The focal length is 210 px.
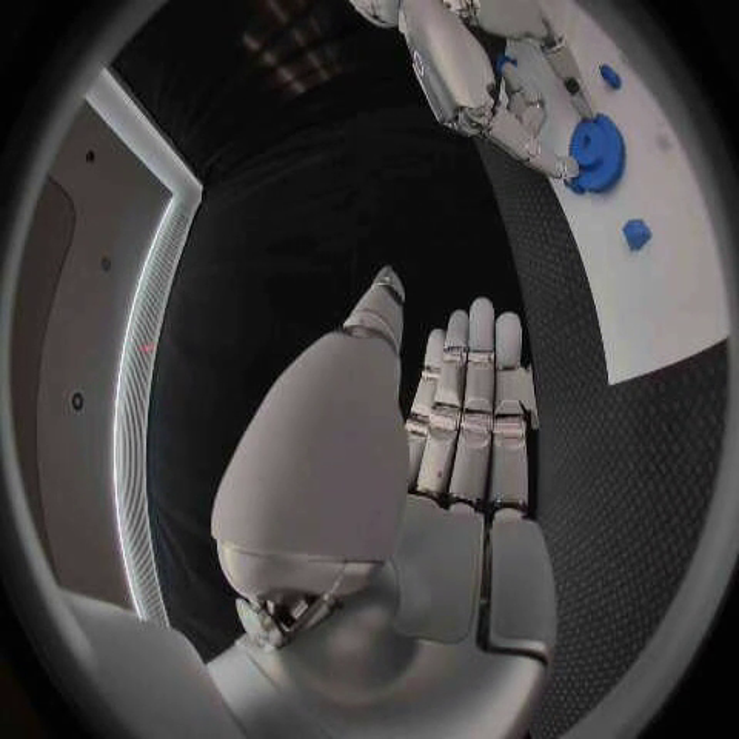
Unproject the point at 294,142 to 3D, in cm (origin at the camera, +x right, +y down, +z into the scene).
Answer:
(-49.1, -114.1, 96.1)

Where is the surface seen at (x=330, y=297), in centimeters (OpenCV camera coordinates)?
(-16.1, -21.5, 76.2)

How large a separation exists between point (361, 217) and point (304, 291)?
341mm

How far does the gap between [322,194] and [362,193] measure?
202mm

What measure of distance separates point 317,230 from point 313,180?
0.29 m

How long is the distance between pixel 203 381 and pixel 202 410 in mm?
114

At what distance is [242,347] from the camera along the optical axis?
804 mm

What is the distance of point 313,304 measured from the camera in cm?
77.2

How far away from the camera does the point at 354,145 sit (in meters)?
0.86

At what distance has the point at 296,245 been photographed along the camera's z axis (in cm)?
82.8

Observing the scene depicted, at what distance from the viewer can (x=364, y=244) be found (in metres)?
0.76

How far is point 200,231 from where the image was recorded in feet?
3.35

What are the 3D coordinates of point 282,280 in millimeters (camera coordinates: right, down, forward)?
(-386, -302, 814)

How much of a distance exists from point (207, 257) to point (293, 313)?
0.79 metres

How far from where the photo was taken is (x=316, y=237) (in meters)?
0.81

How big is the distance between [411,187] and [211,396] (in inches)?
45.85

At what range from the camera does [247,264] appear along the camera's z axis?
0.87 m

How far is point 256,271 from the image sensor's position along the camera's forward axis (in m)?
0.85
